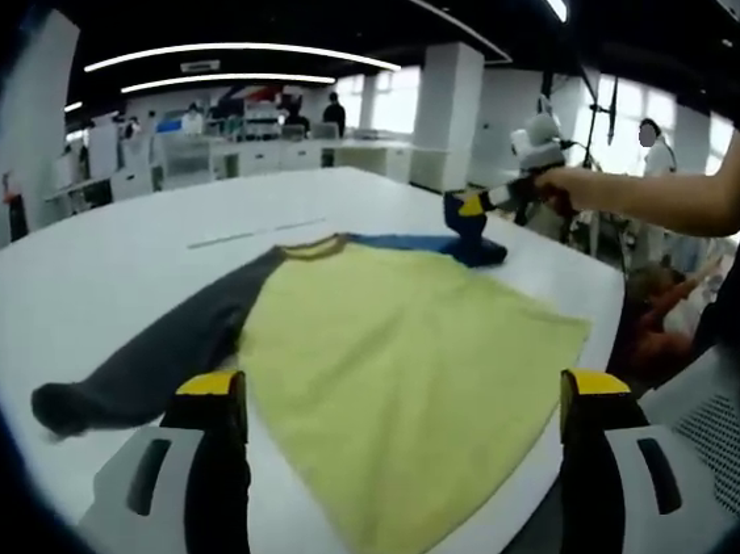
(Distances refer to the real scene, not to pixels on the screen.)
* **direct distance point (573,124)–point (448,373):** 475.2 centimeters.
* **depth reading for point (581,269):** 45.5 centimeters.
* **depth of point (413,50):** 362.3 centimeters.
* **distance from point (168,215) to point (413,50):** 499.1 centimeters.
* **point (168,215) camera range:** 57.7 centimeters.
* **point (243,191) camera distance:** 78.3 centimeters.
